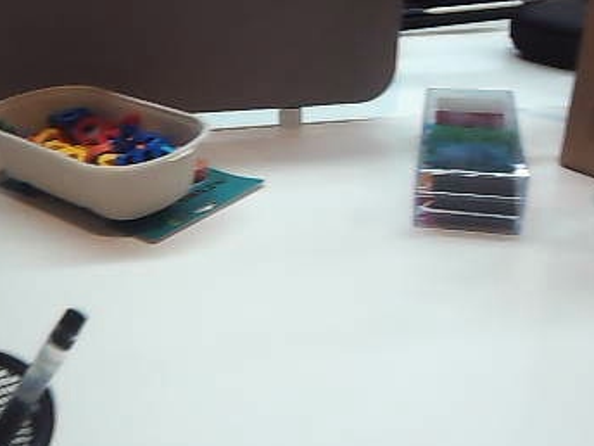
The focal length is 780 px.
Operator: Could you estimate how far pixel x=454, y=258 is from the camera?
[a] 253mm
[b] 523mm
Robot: b
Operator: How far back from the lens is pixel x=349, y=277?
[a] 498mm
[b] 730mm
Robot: a
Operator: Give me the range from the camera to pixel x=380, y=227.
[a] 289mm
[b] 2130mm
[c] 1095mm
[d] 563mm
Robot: d
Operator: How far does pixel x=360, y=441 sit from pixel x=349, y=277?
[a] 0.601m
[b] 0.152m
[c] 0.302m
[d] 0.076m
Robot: b
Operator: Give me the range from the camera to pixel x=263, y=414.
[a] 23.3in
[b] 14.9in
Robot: b
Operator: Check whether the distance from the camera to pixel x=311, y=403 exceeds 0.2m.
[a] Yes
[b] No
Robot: a
